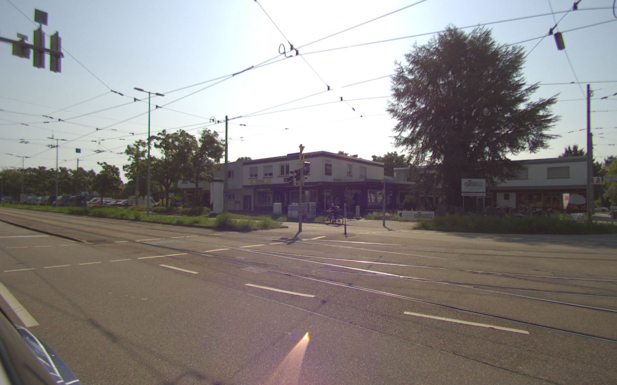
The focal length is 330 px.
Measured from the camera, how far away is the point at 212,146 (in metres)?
40.7

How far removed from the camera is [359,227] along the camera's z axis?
931 inches

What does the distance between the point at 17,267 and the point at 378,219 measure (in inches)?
950

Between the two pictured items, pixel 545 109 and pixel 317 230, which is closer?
pixel 317 230

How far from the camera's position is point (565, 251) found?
1113 centimetres

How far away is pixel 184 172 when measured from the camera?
39126 mm

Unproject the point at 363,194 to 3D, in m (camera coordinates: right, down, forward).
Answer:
(6.14, 0.24, 36.44)

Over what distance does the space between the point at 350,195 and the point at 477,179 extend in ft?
40.2

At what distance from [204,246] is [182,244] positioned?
114 centimetres

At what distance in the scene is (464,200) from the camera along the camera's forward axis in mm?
32297

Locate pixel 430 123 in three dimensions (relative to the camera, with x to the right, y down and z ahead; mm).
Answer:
(11532, -6402, 30981)

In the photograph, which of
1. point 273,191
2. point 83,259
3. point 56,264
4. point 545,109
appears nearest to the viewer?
point 56,264

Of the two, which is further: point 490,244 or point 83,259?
point 490,244

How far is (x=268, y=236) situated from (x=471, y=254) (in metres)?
8.57

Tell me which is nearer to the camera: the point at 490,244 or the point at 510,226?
the point at 490,244

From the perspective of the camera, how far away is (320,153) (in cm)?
3568

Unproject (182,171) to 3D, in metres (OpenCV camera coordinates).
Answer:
(-15.20, -2.40, 38.92)

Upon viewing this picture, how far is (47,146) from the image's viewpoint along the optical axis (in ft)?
78.9

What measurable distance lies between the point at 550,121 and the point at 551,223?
35.1ft

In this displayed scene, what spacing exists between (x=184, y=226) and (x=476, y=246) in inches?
643

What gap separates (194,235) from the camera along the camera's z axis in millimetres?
15472

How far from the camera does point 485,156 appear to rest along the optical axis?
3123 cm

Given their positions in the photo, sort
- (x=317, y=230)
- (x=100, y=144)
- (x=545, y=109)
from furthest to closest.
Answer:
(x=545, y=109)
(x=100, y=144)
(x=317, y=230)
